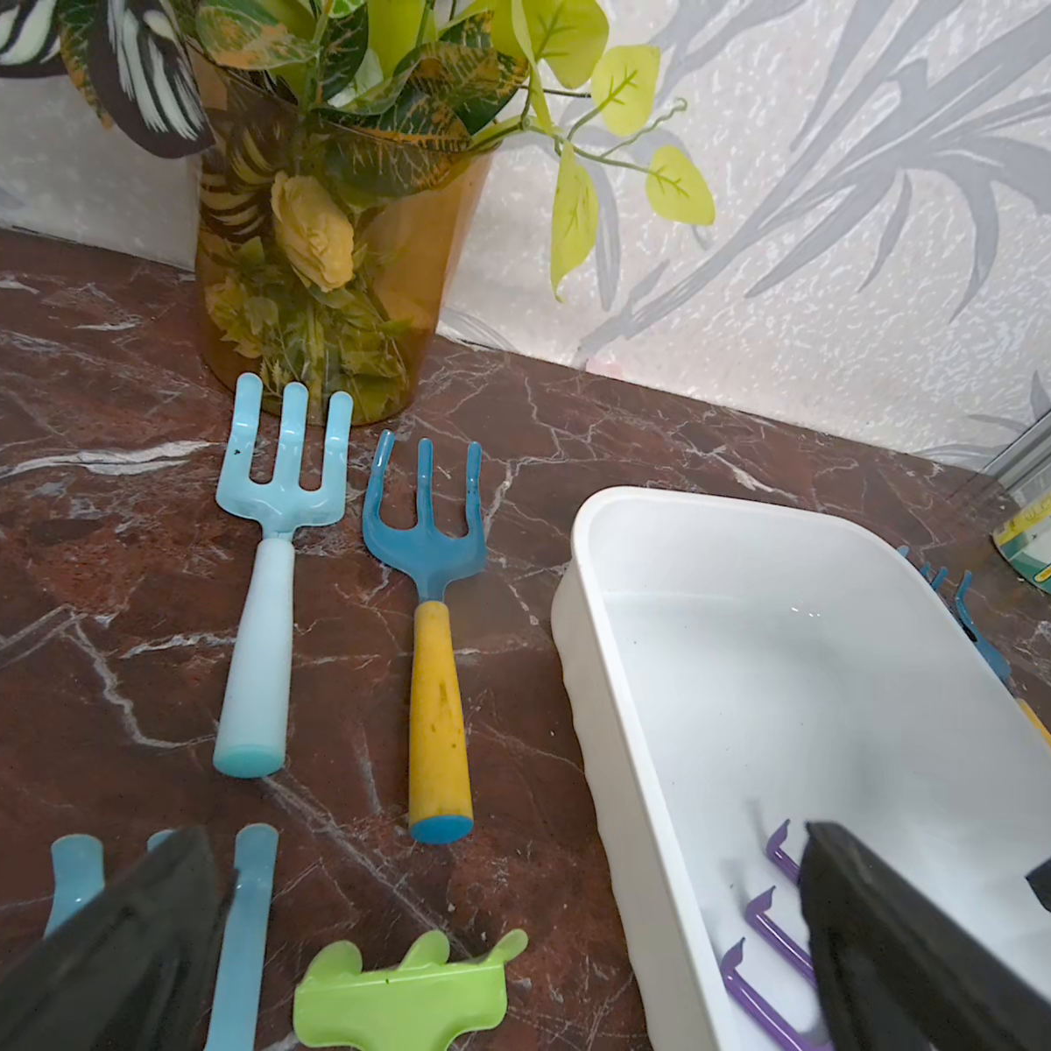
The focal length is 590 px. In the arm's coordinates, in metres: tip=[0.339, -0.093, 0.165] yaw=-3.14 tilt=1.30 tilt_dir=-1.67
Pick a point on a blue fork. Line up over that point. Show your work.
Blue fork: pixel (430, 556)
Where the gripper would land: (350, 1017)
Offset right in the picture ~ 0.007 m
Offset up in the picture ~ 0.188 m
Picture right, in the arm's axes = (cos(yaw), sin(yaw)) = (cos(-3.14), sin(-3.14)) = (-1.000, -0.002)
Picture up, in the arm's axes = (-sin(yaw), cos(yaw)) = (0.002, -1.000)
Move = offset right * picture right + offset up * picture up = 0.007 * (-1.000, -0.002) + 0.188 * (0.002, -1.000) = (-0.007, -0.188) m
New position = tip + move = (0.339, -0.093) + (-0.007, -0.188) = (0.332, -0.281) m
Distance to move = sqrt((-0.007)**2 + (-0.188)**2) = 0.188 m
Already lined up (within 0.02 m)? 0.188 >= 0.02, so no
